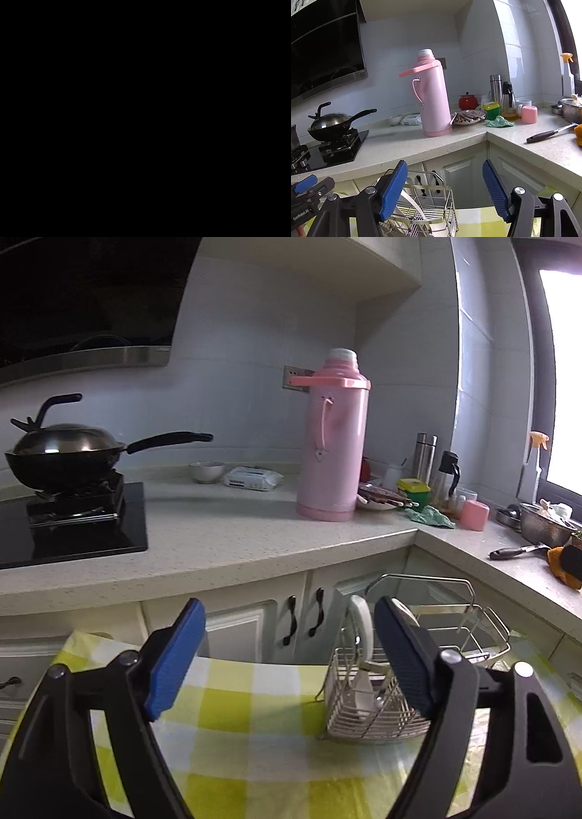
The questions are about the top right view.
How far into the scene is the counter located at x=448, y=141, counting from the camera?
About 522mm.

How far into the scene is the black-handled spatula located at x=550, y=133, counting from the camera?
About 362mm.

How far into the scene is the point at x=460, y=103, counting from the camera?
About 955mm.

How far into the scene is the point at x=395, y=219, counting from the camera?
About 163mm.

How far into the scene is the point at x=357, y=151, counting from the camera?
About 553mm.

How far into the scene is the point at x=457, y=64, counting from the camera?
About 1088mm.

